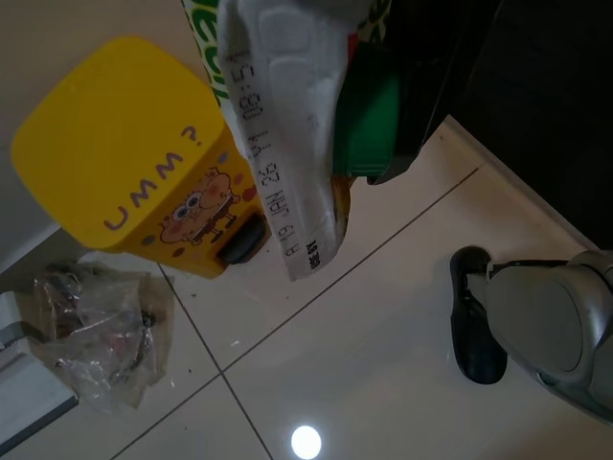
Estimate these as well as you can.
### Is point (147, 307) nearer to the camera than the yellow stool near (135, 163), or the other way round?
It's the yellow stool near (135, 163).

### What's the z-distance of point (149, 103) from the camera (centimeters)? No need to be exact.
Close to 42cm.

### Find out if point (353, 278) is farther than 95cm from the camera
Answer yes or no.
No.

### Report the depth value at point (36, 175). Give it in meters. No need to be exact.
The camera is 0.42m from point (36, 175).

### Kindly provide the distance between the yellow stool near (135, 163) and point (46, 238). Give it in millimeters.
That's roughly 327mm.

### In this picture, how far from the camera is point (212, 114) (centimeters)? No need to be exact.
Roughly 41cm.

